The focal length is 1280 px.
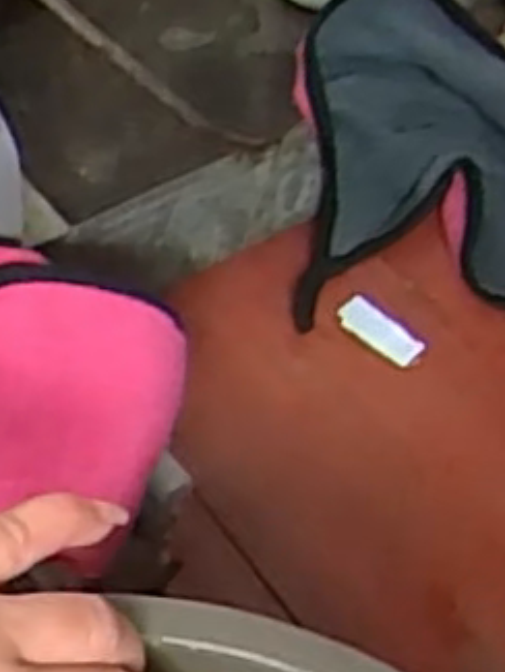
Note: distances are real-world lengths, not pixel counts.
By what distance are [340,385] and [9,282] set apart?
0.19 metres

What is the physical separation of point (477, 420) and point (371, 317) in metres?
0.07

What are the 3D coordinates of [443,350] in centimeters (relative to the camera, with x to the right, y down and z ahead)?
(8.9, 0.7, 61.8)

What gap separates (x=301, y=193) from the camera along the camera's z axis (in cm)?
62.8

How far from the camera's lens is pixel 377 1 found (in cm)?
62.3

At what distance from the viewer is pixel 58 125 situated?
0.69m

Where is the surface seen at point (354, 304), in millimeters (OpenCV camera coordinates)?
(48, -14, 624)

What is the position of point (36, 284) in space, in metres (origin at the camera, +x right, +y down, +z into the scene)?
(-0.080, -0.019, 0.470)

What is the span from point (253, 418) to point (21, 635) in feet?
1.04

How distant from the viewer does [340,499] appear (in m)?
0.57

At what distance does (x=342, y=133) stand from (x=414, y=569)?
0.20 metres

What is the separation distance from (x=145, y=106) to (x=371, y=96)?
12.3 centimetres

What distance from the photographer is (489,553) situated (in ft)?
1.84

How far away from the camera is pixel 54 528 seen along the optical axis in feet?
1.00

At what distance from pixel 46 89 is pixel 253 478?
0.26m

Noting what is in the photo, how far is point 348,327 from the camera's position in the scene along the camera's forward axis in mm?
620

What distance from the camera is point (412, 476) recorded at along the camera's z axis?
577 millimetres

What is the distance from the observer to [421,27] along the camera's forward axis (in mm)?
629
